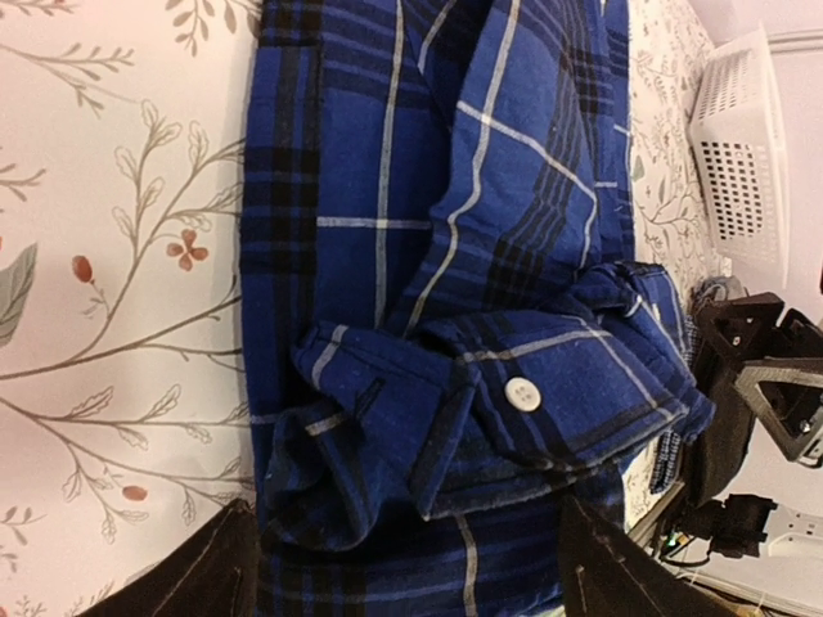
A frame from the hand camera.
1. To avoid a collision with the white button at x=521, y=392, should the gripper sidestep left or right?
left
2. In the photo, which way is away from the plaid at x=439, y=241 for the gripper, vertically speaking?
down
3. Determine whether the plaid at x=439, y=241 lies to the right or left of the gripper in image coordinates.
right
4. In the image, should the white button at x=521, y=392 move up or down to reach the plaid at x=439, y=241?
up
